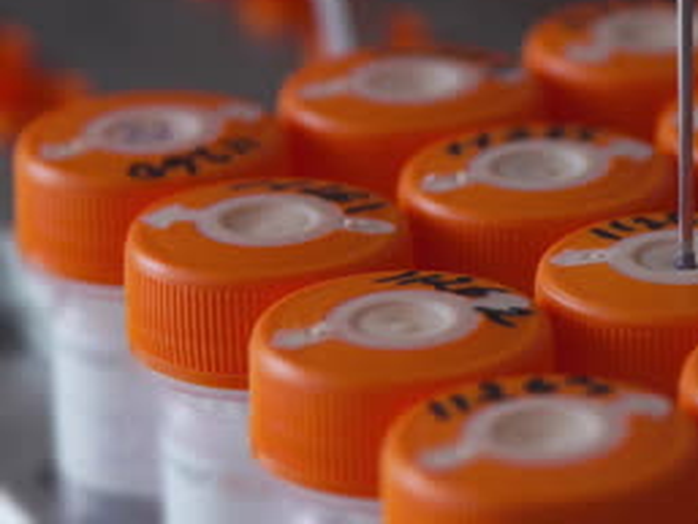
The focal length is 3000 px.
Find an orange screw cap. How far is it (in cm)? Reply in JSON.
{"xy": [376, 365], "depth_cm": 33.0}
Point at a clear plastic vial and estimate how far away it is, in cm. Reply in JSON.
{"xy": [99, 403], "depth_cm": 38.9}
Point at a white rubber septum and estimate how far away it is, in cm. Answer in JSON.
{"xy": [666, 248], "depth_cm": 35.6}
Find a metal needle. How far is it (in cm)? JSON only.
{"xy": [683, 52], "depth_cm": 33.9}
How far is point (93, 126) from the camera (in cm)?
40.4
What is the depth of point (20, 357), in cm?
45.7
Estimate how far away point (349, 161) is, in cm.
40.4
